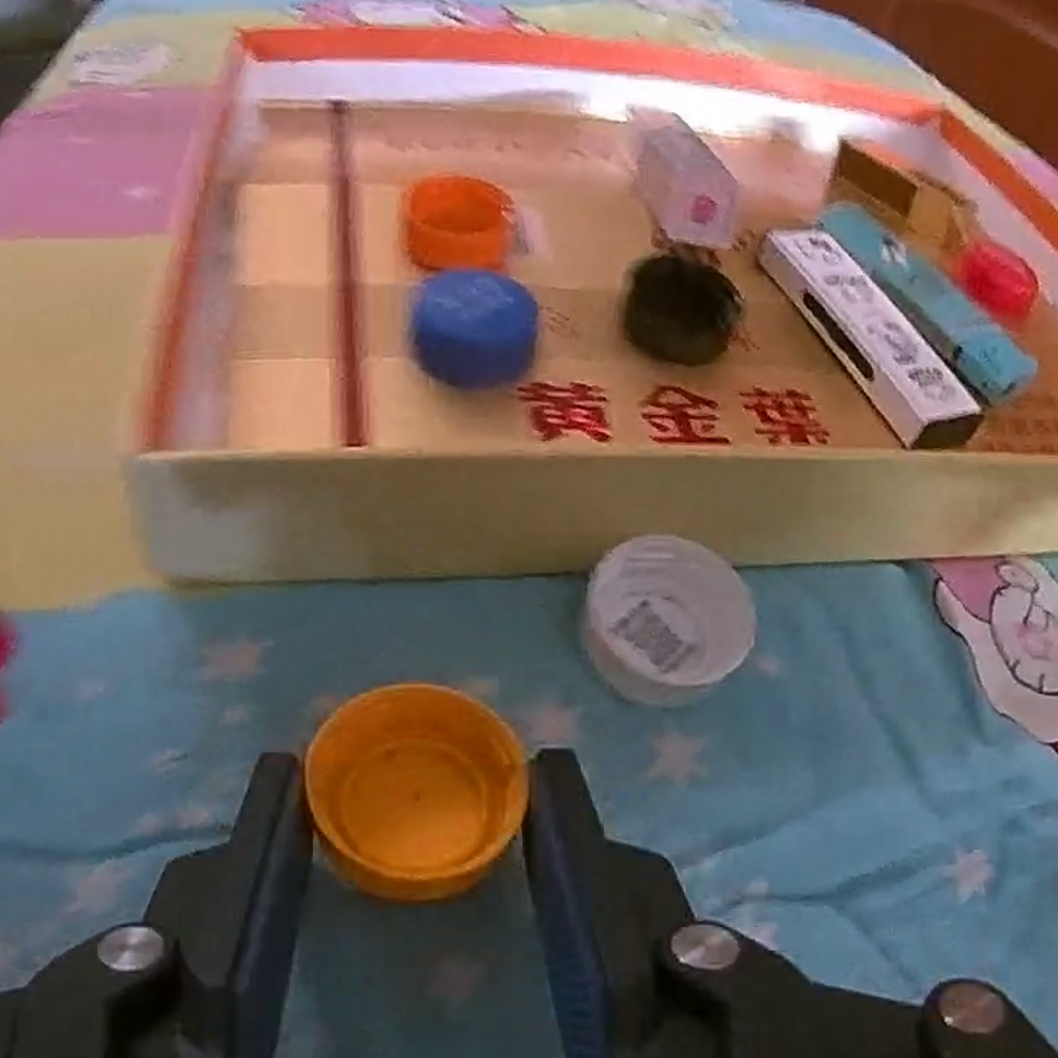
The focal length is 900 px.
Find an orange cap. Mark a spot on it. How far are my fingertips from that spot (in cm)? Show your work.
Where the fingertips would meet: at (419, 779), depth ~ 13.1 cm
Orange cap: at (416, 812), depth ~ 12.2 cm
Forward = object depth - fingertip depth = 12.2 - 13.1 = -0.9 cm
Right of the fingertips ~ 0.0 cm
Down from the fingertips ~ 0.3 cm
Distance = sqrt(forward**2 + right**2 + down**2) = sqrt((-0.9)**2 + 0.0**2 + 0.3**2) = 0.9 cm
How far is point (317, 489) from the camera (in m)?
0.142
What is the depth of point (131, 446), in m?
0.136
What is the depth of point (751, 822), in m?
0.137
